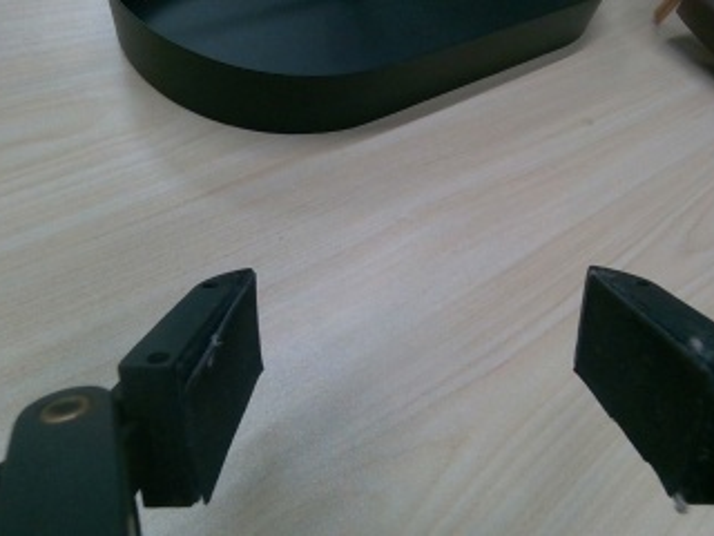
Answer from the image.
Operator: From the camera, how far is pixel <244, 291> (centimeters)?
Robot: 9.1 centimeters
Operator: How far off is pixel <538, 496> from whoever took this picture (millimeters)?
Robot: 142 millimeters
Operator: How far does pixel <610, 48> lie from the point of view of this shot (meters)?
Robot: 0.286 meters
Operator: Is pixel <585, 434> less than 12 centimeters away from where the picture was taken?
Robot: no
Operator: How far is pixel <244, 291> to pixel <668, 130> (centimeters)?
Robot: 25.8 centimeters
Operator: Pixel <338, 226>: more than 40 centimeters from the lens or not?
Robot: no
